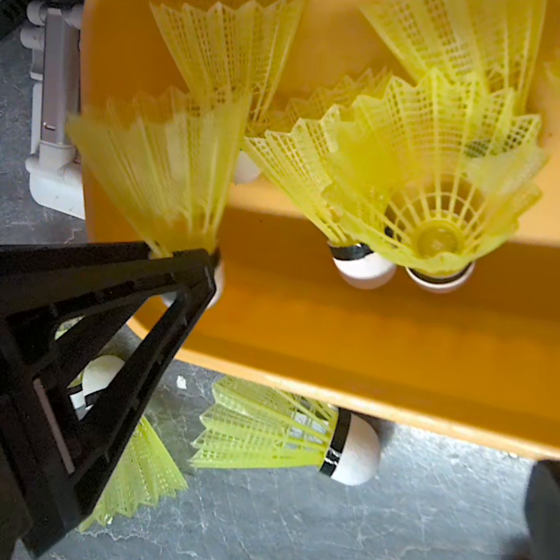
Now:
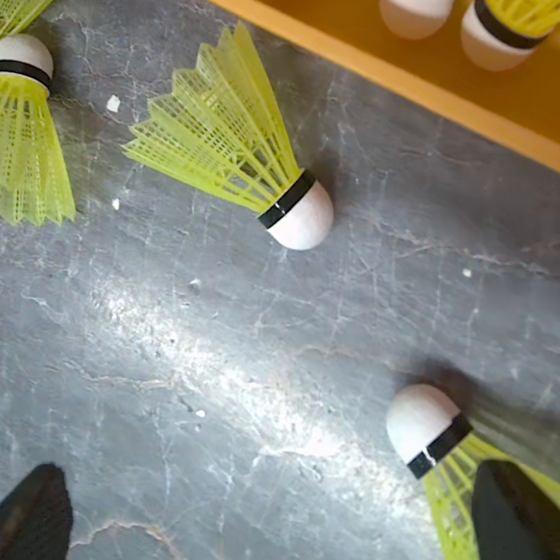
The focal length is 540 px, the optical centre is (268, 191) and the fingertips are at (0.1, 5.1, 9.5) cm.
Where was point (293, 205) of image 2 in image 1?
[340, 452]
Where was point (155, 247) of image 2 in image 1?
[257, 491]
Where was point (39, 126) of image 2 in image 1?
[137, 433]
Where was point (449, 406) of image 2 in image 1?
out of view
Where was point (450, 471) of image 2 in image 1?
out of view
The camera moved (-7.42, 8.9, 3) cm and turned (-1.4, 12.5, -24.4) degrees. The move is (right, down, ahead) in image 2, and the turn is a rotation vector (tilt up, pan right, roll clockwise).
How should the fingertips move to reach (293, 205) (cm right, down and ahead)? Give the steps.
In image 1: (340, 452)
Lens distortion: small, but non-square pixels can throw off triangulation
Estimated depth ≈ 20.2 cm
Right of the camera = (x - centre x) × depth / focal length = (293 - 268) × 20.2 / 540 = 0.9 cm
Down from the camera = (y - centre y) × depth / focal length = (205 - 191) × 20.2 / 540 = 0.5 cm
Offset = (right, down, depth) - fingertips = (0.9, 0.5, 20.2) - (0.1, 5.1, 9.5) = (0.8, -4.6, 10.7) cm
Would the fingertips close on that exact spot? no
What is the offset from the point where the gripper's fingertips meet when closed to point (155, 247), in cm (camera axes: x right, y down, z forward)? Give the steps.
In image 1: (257, 491)
Lens distortion: small, but non-square pixels can throw off triangulation
Estimated depth ≈ 24.6 cm
Right of the camera ≈ -5.1 cm
Down from the camera ≈ 2.4 cm
Offset = (right, down, depth) - fingertips = (-5.1, 2.4, 24.6) - (0.1, 5.1, 9.5) = (-5.2, -2.7, 15.1) cm
Would the fingertips close on that exact spot? no
